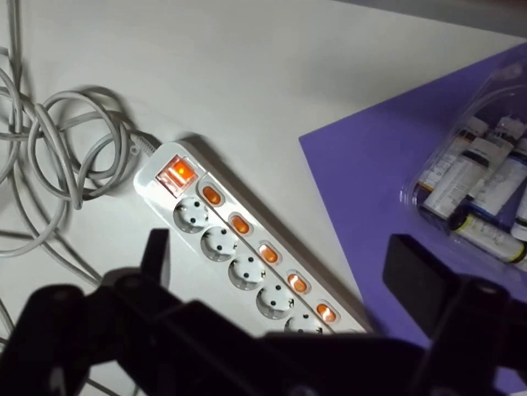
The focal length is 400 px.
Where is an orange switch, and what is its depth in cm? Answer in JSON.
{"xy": [240, 224], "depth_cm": 41.5}
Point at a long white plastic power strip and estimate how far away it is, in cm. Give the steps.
Pixel: (276, 286)
Edge pixels: (220, 281), (272, 230)
Apparent size = √((272 − 220)² + (281 − 230)²) = 73 px
Actual size ≈ 7.8 cm
Distance = focal length × actual size / apparent size = 400 × 7.8 / 73 = 42.7 cm
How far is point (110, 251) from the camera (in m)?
0.501
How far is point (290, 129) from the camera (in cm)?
42.6
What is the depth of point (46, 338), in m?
0.091
